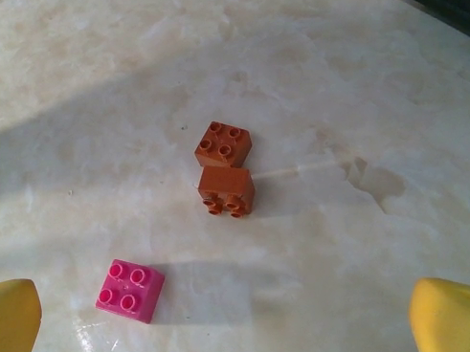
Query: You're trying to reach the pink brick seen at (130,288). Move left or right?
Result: left
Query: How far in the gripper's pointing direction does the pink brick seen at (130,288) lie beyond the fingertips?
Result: about 0.108m
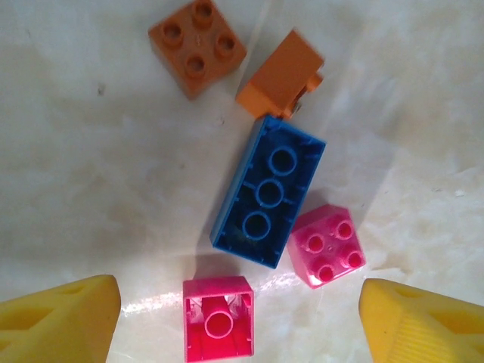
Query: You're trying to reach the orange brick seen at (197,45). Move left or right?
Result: left
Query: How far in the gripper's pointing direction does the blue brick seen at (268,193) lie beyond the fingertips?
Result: about 0.055m
